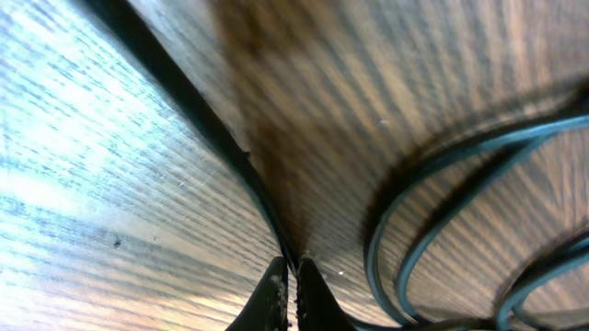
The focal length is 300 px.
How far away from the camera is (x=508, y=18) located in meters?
0.054

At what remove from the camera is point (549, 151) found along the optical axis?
76 mm

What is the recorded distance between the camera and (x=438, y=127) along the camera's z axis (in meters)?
0.069

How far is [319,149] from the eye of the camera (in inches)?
2.78

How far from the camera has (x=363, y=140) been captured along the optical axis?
0.070m

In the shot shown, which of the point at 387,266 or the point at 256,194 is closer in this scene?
the point at 256,194

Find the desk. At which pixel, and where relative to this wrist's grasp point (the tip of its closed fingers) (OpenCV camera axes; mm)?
[93,211], offset (-53, -21, -16)

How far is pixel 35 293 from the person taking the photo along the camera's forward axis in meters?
0.103

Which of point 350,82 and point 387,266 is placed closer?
point 350,82

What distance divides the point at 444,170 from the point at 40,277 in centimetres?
12.9

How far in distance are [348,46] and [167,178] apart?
5.2 cm

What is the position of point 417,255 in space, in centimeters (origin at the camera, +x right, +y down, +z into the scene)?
(4.1, 3.0, 10.0)

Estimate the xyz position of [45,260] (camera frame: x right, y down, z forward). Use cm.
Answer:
(-7.7, 2.9, 9.1)

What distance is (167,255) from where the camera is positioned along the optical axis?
0.094m

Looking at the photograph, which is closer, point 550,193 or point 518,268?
point 550,193

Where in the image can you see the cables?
(223, 131)

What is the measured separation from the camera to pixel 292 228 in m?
0.089

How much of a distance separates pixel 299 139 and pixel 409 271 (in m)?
0.069

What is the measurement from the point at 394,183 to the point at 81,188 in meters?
0.080
